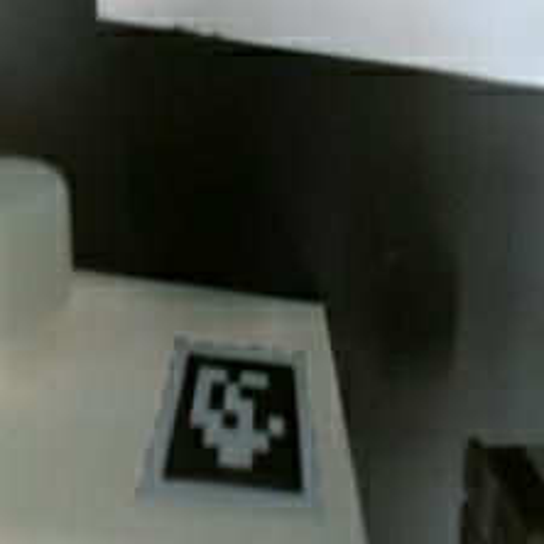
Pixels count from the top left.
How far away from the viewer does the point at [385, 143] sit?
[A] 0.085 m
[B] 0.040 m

A

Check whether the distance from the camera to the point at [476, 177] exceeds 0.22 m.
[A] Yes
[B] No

B

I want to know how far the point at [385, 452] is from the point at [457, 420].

0.019 m

